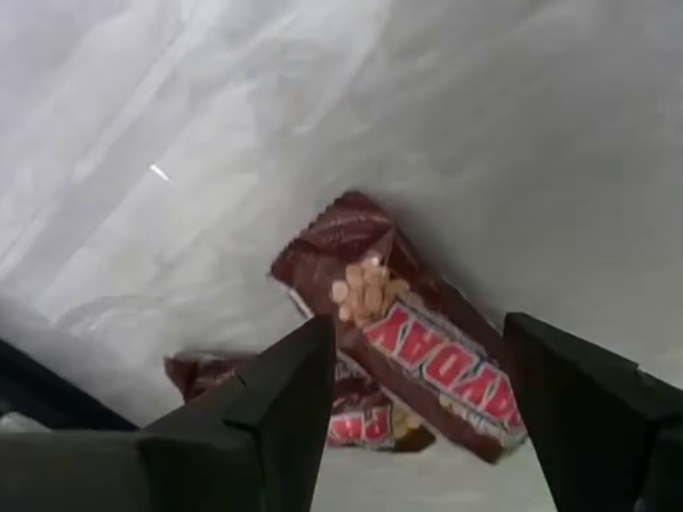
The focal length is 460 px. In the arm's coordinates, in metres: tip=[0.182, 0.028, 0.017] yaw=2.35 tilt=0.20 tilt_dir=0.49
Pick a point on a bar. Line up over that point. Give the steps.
Bar: pixel (407, 342)
Where the gripper would land: (417, 328)
Gap right in the picture ~ -0.003 m
Gap up in the picture ~ -0.004 m
Picture right, in the arm's axes = (cos(yaw), sin(yaw)) = (cos(2.35), sin(2.35)) = (-0.703, 0.711)
Picture up, in the arm's axes = (-sin(yaw), cos(yaw)) = (-0.711, -0.703)
Move = gap right * picture right + gap up * picture up = -0.003 * (-0.703, 0.711) + (-0.004) * (-0.711, -0.703) = (0.005, 0.001) m
Goal = tip + move = (0.182, 0.028) + (0.005, 0.001) = (0.187, 0.029) m
Distance to move = sqrt(0.005**2 + 0.001**2) = 0.005 m
Lined up to begin with (within 0.02 m)? 0.005 < 0.02, so yes
